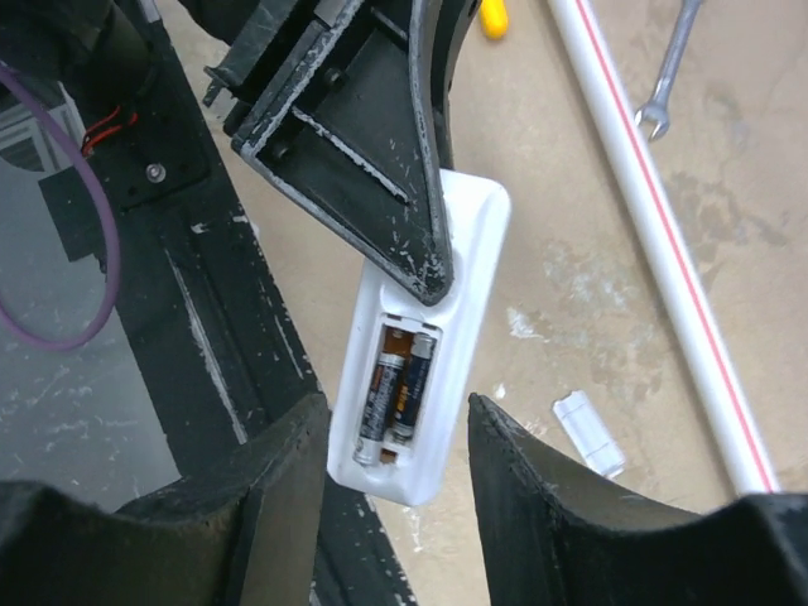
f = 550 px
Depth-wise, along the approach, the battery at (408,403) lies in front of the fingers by 3.5cm.
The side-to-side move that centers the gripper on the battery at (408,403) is 0.3cm right.
